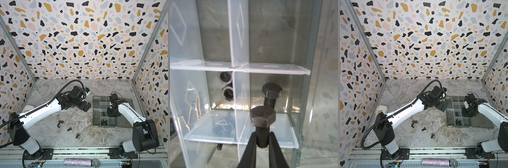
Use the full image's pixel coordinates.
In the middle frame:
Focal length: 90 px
in-plane offset from the gripper axis to the black screw at (262, 117) (mm; positive means right and up) ... [1, 29]
estimated depth of the black screw at (262, 117) (mm) ... 78
